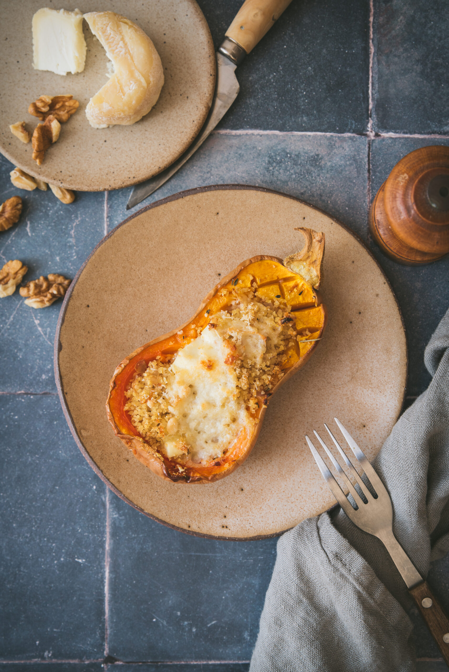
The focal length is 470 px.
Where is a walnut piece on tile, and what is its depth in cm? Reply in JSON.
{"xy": [45, 290], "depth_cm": 39.8}
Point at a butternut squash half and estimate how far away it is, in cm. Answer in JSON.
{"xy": [221, 367], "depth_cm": 32.3}
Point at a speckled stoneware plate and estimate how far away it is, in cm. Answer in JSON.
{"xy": [171, 293], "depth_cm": 37.9}
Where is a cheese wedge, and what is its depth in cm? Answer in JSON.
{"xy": [127, 72], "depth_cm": 35.8}
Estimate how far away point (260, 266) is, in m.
0.343
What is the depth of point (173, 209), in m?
0.372
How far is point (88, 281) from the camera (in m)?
0.371
